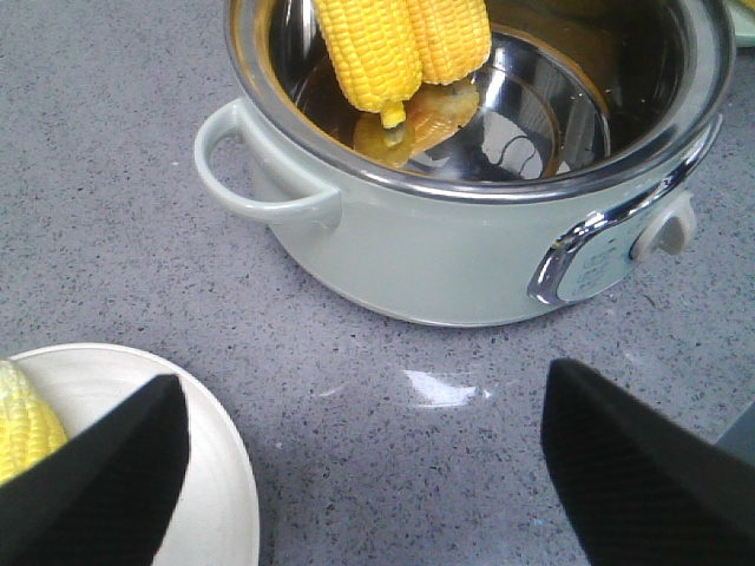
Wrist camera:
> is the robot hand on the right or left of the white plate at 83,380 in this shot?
right
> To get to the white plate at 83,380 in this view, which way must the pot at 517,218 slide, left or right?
left
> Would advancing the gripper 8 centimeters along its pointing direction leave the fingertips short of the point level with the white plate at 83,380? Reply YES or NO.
YES
